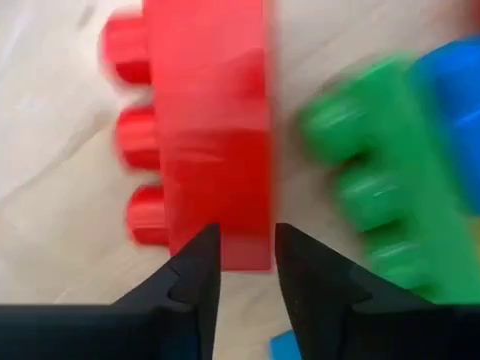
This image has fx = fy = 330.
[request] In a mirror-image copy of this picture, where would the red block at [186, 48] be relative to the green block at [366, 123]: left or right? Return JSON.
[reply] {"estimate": "right"}
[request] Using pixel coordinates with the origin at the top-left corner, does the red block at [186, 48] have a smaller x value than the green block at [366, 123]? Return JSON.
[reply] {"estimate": "yes"}
